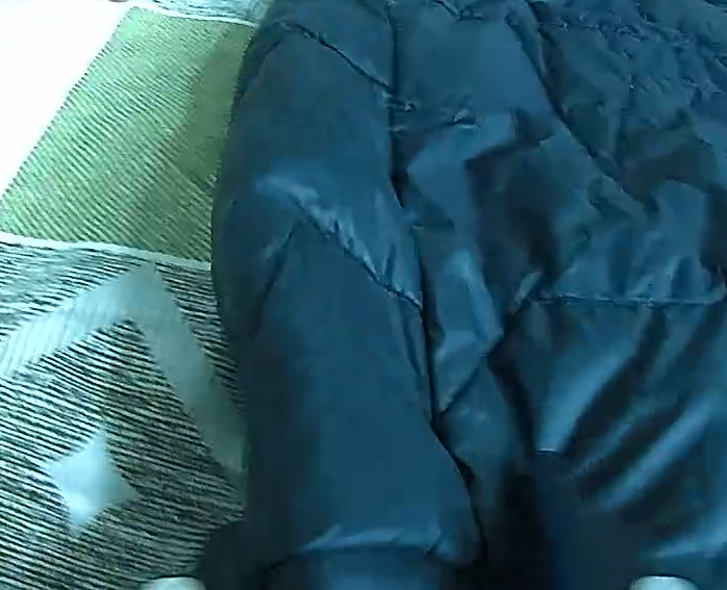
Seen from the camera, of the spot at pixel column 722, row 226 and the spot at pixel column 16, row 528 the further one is the spot at pixel column 722, row 226.
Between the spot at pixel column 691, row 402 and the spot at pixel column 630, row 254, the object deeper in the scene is the spot at pixel column 630, row 254.
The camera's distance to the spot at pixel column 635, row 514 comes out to 111 millimetres.
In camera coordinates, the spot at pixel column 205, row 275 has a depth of 147 millimetres.
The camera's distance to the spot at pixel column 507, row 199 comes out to 153 millimetres.
